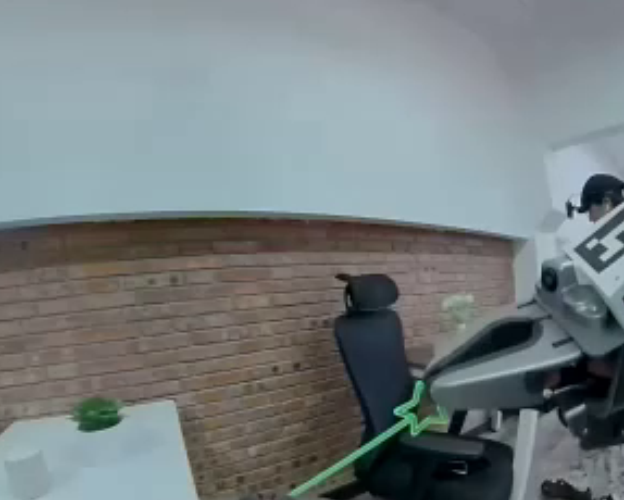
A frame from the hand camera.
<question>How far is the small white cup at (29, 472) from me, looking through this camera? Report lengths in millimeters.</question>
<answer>The small white cup at (29, 472) is at a depth of 390 millimeters.</answer>
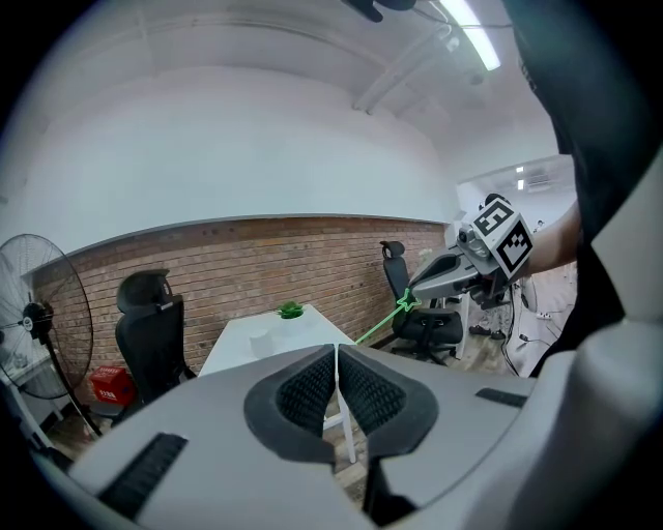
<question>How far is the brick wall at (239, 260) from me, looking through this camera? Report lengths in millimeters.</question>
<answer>The brick wall at (239, 260) is at a depth of 1013 millimeters.</answer>
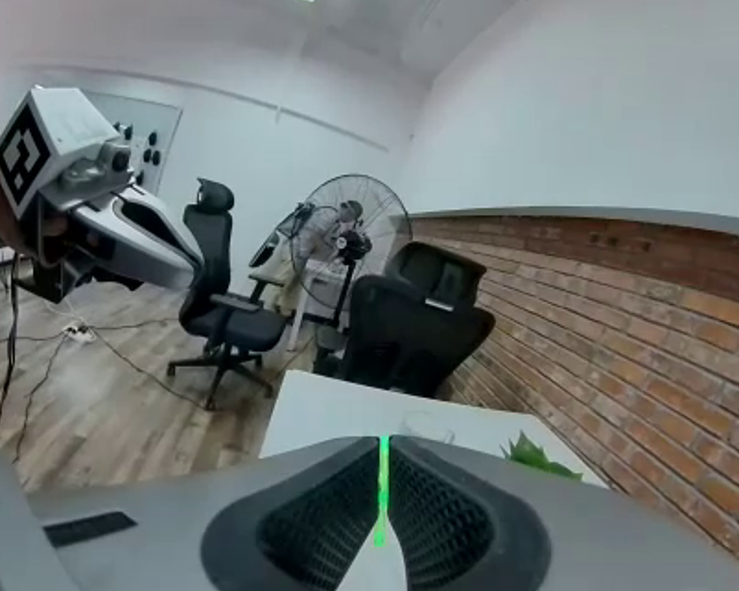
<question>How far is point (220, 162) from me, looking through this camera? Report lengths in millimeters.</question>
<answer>Point (220, 162) is at a depth of 2586 millimeters.</answer>
